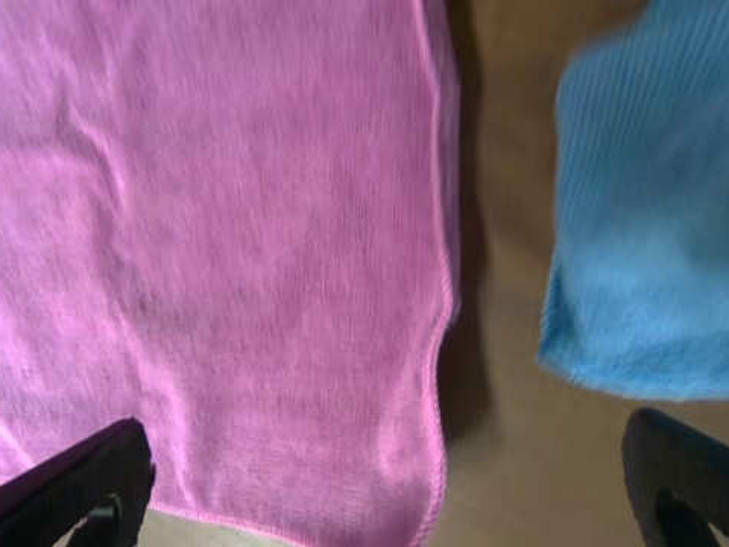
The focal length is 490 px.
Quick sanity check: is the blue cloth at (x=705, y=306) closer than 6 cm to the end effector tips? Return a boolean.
false
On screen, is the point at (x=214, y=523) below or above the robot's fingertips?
below
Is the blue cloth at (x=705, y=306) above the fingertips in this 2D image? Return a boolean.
true
